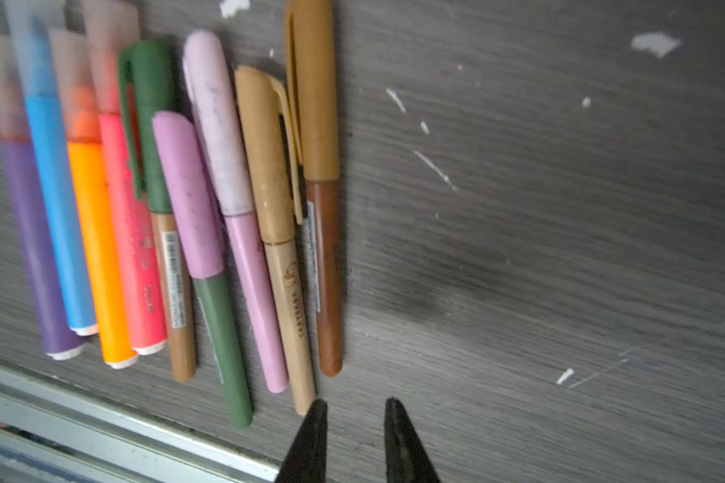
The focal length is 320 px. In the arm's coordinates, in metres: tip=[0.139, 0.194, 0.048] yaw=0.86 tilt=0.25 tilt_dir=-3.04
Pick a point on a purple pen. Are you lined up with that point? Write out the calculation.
Purple pen: pixel (64, 344)
Where the gripper would land: (385, 330)
Gap right in the picture ≈ -0.151 m
Gap up in the picture ≈ -0.016 m
Picture right, in the arm's axes = (cos(yaw), sin(yaw)) = (cos(0.86), sin(0.86)) = (0.652, 0.758)
Picture up, in the arm's axes = (-sin(yaw), cos(yaw)) = (-0.758, 0.652)
Move = gap right × picture right + gap up × picture up = -0.151 × (0.652, 0.758) + (-0.016) × (-0.758, 0.652) = (-0.086, -0.125) m
Target = tip + move = (0.139, 0.194) + (-0.086, -0.125) = (0.053, 0.069) m
Distance to move = √((-0.086)² + (-0.125)²) = 0.152 m
Lined up (within 0.02 m)? 0.152 ≥ 0.02, so no
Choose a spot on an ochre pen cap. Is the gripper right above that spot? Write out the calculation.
Ochre pen cap: pixel (308, 19)
Where the gripper would land: (385, 330)
Gap right in the picture ≈ -0.025 m
Gap up in the picture ≈ 0.108 m
Picture right, in the arm's axes = (cos(yaw), sin(yaw)) = (cos(0.86), sin(0.86)) = (0.652, 0.758)
Picture up, in the arm's axes = (-sin(yaw), cos(yaw)) = (-0.758, 0.652)
Move = gap right × picture right + gap up × picture up = -0.025 × (0.652, 0.758) + 0.108 × (-0.758, 0.652) = (-0.098, 0.051) m
Target = tip + move = (0.139, 0.194) + (-0.098, 0.051) = (0.041, 0.245) m
Distance to move = √((-0.098)² + 0.051²) = 0.110 m
Lined up (within 0.02 m)? 0.110 ≥ 0.02, so no
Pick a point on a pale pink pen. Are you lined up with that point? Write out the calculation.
Pale pink pen: pixel (205, 64)
Where the gripper would land: (385, 330)
Gap right in the picture ≈ -0.062 m
Gap up in the picture ≈ 0.096 m
Picture right, in the arm's axes = (cos(yaw), sin(yaw)) = (cos(0.86), sin(0.86)) = (0.652, 0.758)
Picture up, in the arm's axes = (-sin(yaw), cos(yaw)) = (-0.758, 0.652)
Move = gap right × picture right + gap up × picture up = -0.062 × (0.652, 0.758) + 0.096 × (-0.758, 0.652) = (-0.113, 0.016) m
Target = tip + move = (0.139, 0.194) + (-0.113, 0.016) = (0.026, 0.210) m
Distance to move = √((-0.113)² + 0.016²) = 0.114 m
Lined up (within 0.02 m)? 0.114 ≥ 0.02, so no
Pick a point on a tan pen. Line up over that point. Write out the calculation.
Tan pen: pixel (261, 90)
Where the gripper would land: (385, 330)
Gap right in the picture ≈ -0.042 m
Gap up in the picture ≈ 0.089 m
Picture right, in the arm's axes = (cos(yaw), sin(yaw)) = (cos(0.86), sin(0.86)) = (0.652, 0.758)
Picture up, in the arm's axes = (-sin(yaw), cos(yaw)) = (-0.758, 0.652)
Move = gap right × picture right + gap up × picture up = -0.042 × (0.652, 0.758) + 0.089 × (-0.758, 0.652) = (-0.095, 0.026) m
Target = tip + move = (0.139, 0.194) + (-0.095, 0.026) = (0.044, 0.220) m
Distance to move = √((-0.095)² + 0.026²) = 0.098 m
Lined up before the move (within 0.02 m)? 0.098 ≥ 0.02, so no
